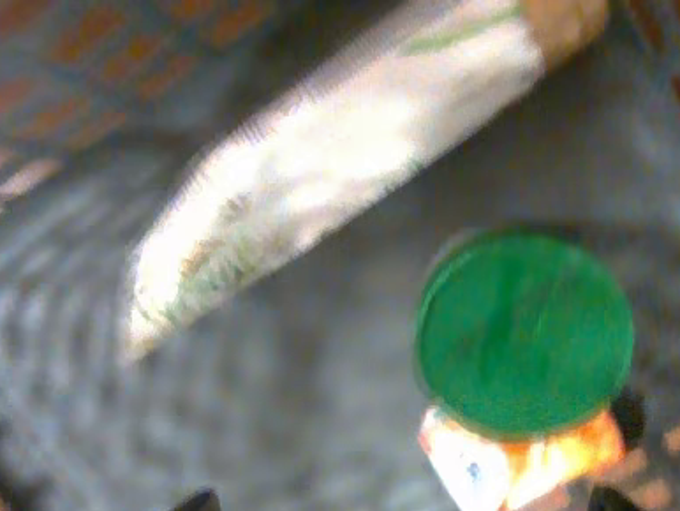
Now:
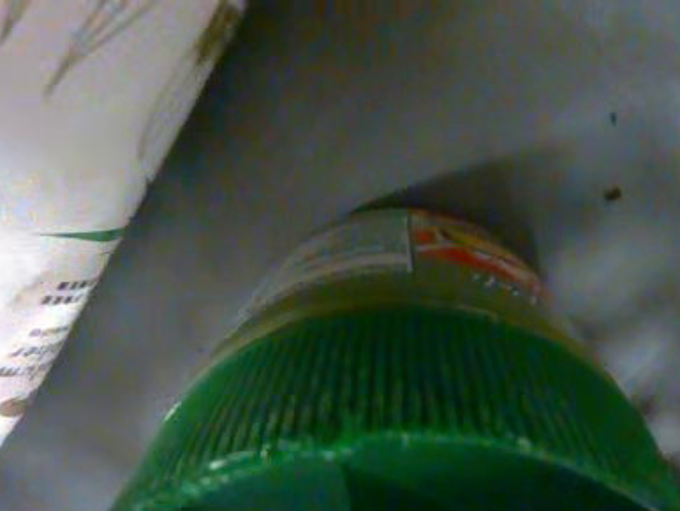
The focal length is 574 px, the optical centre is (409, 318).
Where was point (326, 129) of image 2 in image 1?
[517, 157]
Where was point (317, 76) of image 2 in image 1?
[523, 133]
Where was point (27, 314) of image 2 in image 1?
[373, 185]
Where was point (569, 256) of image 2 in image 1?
[607, 254]
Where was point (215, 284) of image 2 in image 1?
[435, 210]
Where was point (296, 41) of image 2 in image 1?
[520, 115]
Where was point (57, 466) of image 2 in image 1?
[305, 278]
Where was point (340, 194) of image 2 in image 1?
[512, 188]
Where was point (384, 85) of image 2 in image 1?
[550, 147]
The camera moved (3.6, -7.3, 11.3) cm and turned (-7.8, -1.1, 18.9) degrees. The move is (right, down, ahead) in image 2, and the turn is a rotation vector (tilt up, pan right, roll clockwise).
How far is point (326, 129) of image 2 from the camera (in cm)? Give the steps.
Same point in image 1: (517, 157)
Lens distortion: small
Without the rotation = (517, 157) rotated by (7.8, 1.1, -18.9) degrees = (460, 39)
Disparity in x = 460 - 326 = 134 px
Pixels from centre = 460 - 409 = 51 px
Depth = (focal length * move right - pixels from centre * move ahead) / disparity = (574 * 3.6 - 51 * 11.3) / 134 = (2066.4 - 576.3) / 134 = 1490.1 / 134 = 11.1 cm
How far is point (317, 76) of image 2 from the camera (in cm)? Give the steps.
Same point in image 1: (523, 133)
Lens distortion: small
Without the rotation = (523, 133) rotated by (7.8, 1.1, -18.9) degrees = (458, 11)
Disparity in x = 458 - 317 = 141 px
Pixels from centre = 458 - 409 = 49 px
Depth = (focal length * move right - pixels from centre * move ahead) / disparity = (574 * 3.6 - 49 * 11.3) / 141 = (2066.4 - 553.7) / 141 = 1512.7 / 141 = 10.7 cm
